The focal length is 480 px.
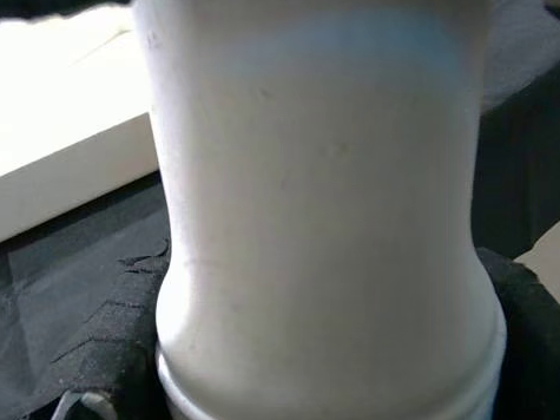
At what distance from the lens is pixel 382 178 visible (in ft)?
0.17

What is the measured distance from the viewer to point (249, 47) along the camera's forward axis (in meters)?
0.05

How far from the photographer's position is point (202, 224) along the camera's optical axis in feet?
0.18

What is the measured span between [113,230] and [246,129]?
0.23m

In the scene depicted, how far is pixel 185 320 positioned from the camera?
6.0cm

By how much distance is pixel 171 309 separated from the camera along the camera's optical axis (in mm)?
62

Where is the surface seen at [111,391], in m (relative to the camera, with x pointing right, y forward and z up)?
(-0.021, 0.058, -0.022)

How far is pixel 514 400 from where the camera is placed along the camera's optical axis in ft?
0.21

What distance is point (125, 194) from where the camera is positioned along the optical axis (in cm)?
29.1

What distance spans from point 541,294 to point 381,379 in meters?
0.03

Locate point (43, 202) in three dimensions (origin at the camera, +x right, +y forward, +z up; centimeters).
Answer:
(-14.7, 29.4, 0.5)

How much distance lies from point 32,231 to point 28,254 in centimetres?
2.5

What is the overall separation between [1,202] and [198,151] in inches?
11.26

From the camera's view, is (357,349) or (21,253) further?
(21,253)

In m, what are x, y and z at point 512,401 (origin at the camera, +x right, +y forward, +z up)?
(0.032, 0.066, -0.027)

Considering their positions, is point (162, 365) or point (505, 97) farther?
point (505, 97)

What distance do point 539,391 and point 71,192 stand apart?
288 mm

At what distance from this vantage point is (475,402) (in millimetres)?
60

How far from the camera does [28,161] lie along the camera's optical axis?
0.29 meters
